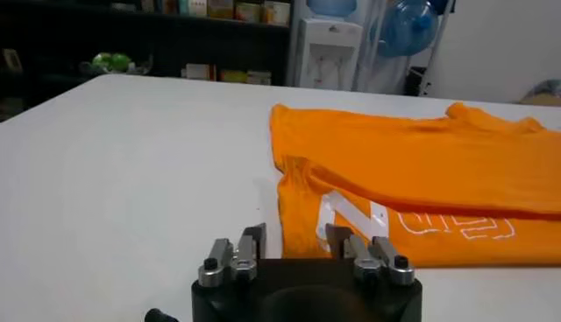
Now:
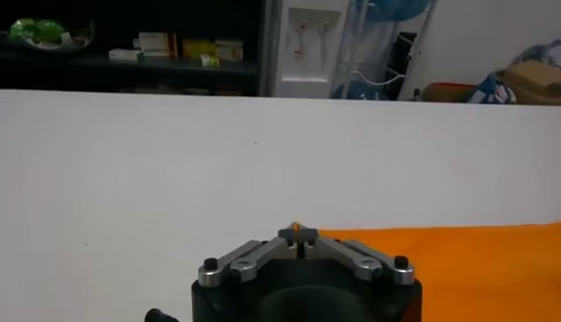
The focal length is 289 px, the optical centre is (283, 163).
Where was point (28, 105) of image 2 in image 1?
[129, 82]
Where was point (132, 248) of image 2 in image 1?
[192, 132]
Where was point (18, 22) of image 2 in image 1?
[99, 55]
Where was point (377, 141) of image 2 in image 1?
[349, 109]
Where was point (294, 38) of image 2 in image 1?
[314, 68]
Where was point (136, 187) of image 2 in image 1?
[194, 115]
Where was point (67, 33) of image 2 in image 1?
[133, 63]
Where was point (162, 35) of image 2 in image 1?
[205, 66]
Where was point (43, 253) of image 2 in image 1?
[149, 130]
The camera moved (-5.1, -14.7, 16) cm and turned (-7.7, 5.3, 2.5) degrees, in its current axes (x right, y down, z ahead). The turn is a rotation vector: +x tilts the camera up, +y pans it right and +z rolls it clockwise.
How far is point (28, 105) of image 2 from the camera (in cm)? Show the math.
In image 1: (129, 82)
Lens distortion: small
With the camera's turn undone = (129, 82) rotated by (7.7, -5.3, -2.5) degrees = (79, 40)
Parallax in y = 40 - 105 = -65 px
Pixels from centre = 40 - 163 = -123 px
Depth = (focal length * move down - pixels from centre * move ahead) / parallax = (289 * (-14.7) - (-123) * 16) / (-65) = (-4248.3 - (-1968)) / (-65) = -2280.3 / (-65) = 35.1 cm
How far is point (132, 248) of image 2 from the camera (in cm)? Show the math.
In image 1: (192, 132)
Lens distortion: small
With the camera's turn undone = (192, 132) rotated by (7.7, -5.3, -2.5) degrees = (157, 95)
Parallax in y = 95 - 248 = -153 px
Pixels from centre = 95 - 163 = -68 px
Depth = (focal length * move down - pixels from centre * move ahead) / parallax = (289 * (-14.7) - (-68) * 16) / (-153) = (-4248.3 - (-1088)) / (-153) = -3160.3 / (-153) = 20.7 cm
